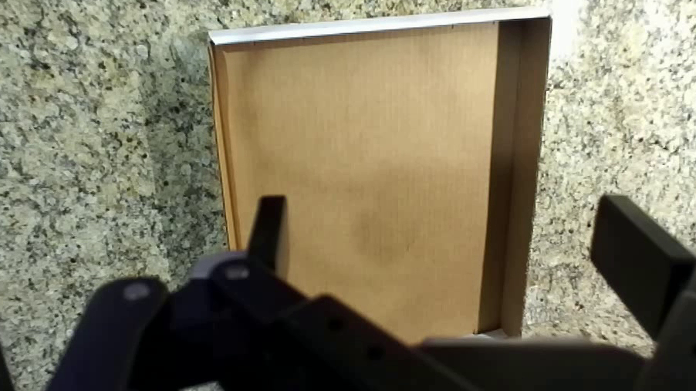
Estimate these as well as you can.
Question: In this picture, how far from the camera is the surface at <34, 359>?
Answer: 57.1 centimeters

Question: Can you tell if the surface at <363, 158> is closer to the camera than the surface at <302, 375>?
Answer: no

Question: Which one is closer to the lens, the surface at <332, 299> or the surface at <333, 132>, in this image?
Answer: the surface at <332, 299>

